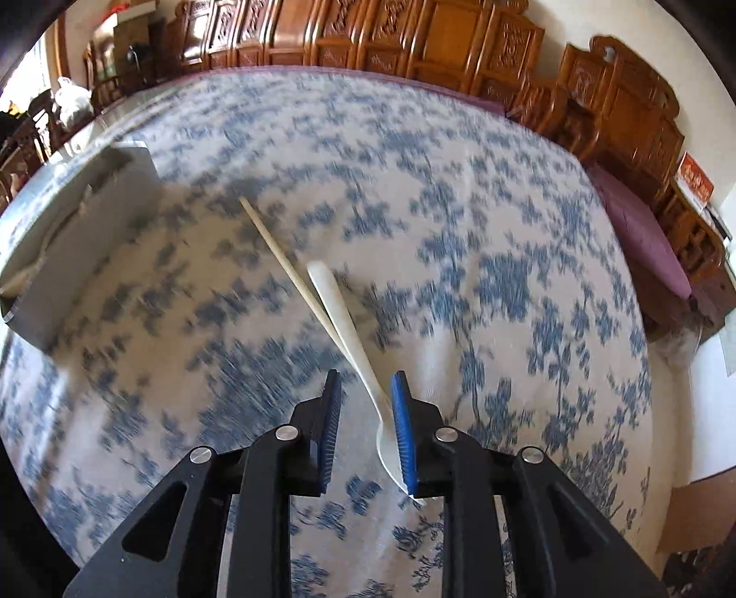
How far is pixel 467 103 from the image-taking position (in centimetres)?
73.8

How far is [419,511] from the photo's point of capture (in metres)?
0.114

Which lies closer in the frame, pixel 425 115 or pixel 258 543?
pixel 258 543

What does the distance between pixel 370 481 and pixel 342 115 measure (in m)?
0.402

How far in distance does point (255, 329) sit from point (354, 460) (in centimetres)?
9.0

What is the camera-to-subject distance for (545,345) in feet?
0.558

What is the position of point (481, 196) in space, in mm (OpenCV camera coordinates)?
(114, -113, 247)

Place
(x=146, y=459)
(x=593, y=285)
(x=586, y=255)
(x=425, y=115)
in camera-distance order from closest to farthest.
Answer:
1. (x=146, y=459)
2. (x=593, y=285)
3. (x=586, y=255)
4. (x=425, y=115)

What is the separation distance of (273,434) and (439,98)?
590 mm

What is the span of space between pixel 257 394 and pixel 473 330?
5.22 inches

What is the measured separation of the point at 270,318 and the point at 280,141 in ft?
0.736

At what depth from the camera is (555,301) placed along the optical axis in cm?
19.1

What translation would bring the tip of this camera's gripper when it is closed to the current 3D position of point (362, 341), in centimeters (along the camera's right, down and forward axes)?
(-0.3, -1.9, 2.9)

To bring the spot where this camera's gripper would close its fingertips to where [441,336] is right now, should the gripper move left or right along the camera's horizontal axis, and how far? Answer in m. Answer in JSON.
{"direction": "right", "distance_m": 0.044}

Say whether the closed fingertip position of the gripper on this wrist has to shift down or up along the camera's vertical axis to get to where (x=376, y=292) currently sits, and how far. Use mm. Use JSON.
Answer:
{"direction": "up", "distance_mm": 48}

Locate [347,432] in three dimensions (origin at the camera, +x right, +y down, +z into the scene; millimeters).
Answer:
(-9, 61, 132)

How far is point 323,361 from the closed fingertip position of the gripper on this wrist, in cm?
3.3

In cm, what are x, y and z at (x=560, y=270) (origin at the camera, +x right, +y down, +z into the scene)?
(17.5, -3.6, 21.1)

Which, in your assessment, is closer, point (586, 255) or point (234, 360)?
point (234, 360)

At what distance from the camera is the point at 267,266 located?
17.7cm

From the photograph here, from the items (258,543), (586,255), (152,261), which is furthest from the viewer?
(586,255)

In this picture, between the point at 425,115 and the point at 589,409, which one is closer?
the point at 589,409

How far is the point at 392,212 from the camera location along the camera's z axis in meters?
0.217

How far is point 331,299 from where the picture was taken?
0.161m

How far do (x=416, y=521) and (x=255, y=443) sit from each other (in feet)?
0.317

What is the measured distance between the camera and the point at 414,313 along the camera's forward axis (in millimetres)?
172

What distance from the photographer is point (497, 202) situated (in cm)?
24.7
